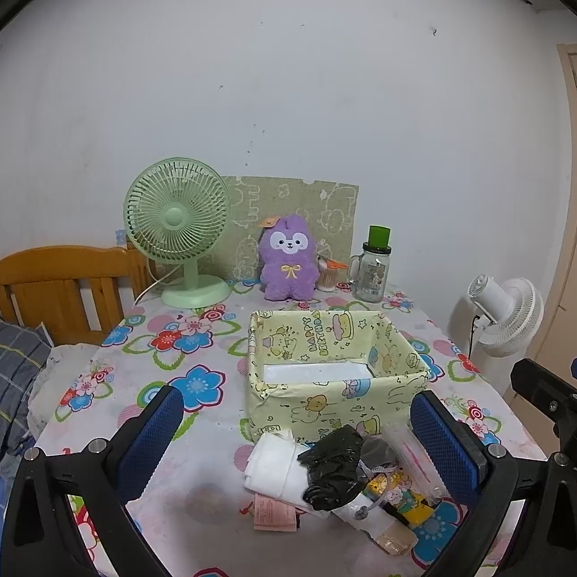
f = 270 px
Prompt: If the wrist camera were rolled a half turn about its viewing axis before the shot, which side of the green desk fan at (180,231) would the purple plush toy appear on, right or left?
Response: Left.

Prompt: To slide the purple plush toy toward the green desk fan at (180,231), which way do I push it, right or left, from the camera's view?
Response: Left.

